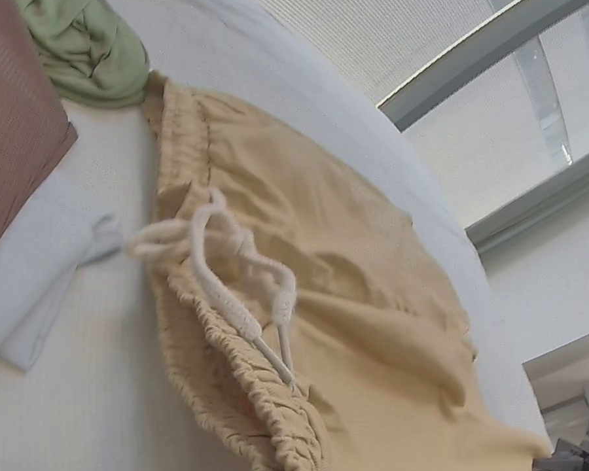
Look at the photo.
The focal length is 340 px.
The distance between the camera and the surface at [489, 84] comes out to 139 cm.
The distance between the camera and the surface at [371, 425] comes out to 20 cm.
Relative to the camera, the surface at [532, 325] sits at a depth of 169 cm.
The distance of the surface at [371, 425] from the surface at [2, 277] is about 22 cm.
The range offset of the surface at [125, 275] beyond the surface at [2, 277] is 5 cm.
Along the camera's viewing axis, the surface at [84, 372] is 11 cm out.
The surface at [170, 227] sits 13 cm from the camera.
